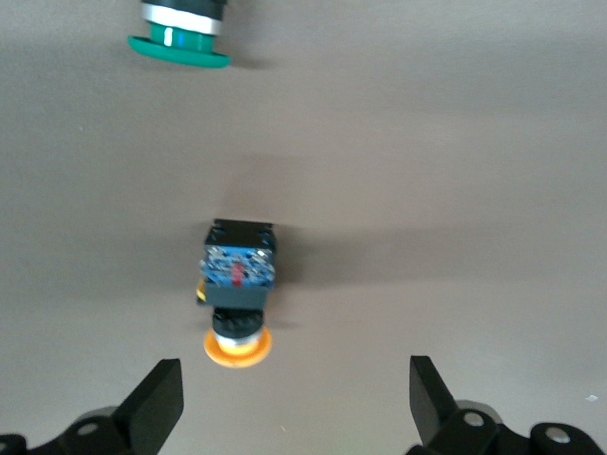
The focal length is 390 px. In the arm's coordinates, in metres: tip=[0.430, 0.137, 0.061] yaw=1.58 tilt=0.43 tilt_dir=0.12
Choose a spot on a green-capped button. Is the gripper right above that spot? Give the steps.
Green-capped button: pixel (180, 26)
Spot straight below the gripper: (297, 267)
Error right in the picture ≈ -0.036 m
Error up in the picture ≈ 0.128 m
Picture right, in the arm's axes = (cos(yaw), sin(yaw)) = (cos(1.58), sin(1.58)) = (-0.009, 1.000)
Picture up, in the arm's axes = (-sin(yaw), cos(yaw)) = (-1.000, -0.009)
Move = error right · picture right + error up · picture up = -0.036 · (-0.009, 1.000) + 0.128 · (-1.000, -0.009) = (-0.128, -0.037) m
Goal = tip + move = (0.430, 0.137) + (-0.128, -0.037) = (0.302, 0.100) m
Distance to move = √((-0.128)² + (-0.037)²) = 0.133 m
Lined up (within 0.02 m)? 0.133 ≥ 0.02, so no
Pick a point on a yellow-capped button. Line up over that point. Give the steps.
Yellow-capped button: pixel (237, 286)
Spot straight below the gripper: (297, 267)
Error right in the picture ≈ -0.030 m
Error up in the picture ≈ 0.010 m, ignoring height (the point only appears below the landing spot because of the viewpoint)
Picture right, in the arm's axes = (cos(yaw), sin(yaw)) = (cos(1.58), sin(1.58)) = (-0.009, 1.000)
Picture up, in the arm's axes = (-sin(yaw), cos(yaw)) = (-1.000, -0.009)
Move = error right · picture right + error up · picture up = -0.030 · (-0.009, 1.000) + 0.010 · (-1.000, -0.009) = (-0.010, -0.030) m
Goal = tip + move = (0.430, 0.137) + (-0.010, -0.030) = (0.420, 0.107) m
Distance to move = √((-0.010)² + (-0.030)²) = 0.032 m
Lined up to begin with (within 0.02 m)? 0.032 ≥ 0.02, so no
